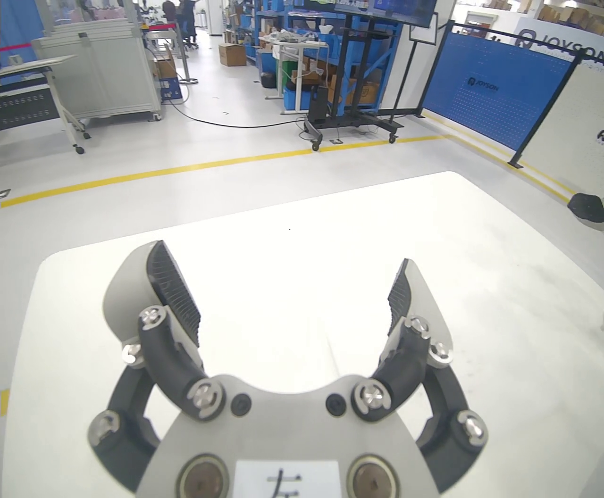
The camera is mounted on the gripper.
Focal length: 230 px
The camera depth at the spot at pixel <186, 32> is 4.28 meters.
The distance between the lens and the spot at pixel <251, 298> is 0.33 meters.
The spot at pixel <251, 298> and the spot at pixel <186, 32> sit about 6.33 meters from each other.
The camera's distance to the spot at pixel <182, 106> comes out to 2.80 meters.
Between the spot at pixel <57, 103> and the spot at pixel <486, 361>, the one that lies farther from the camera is the spot at pixel <57, 103>.
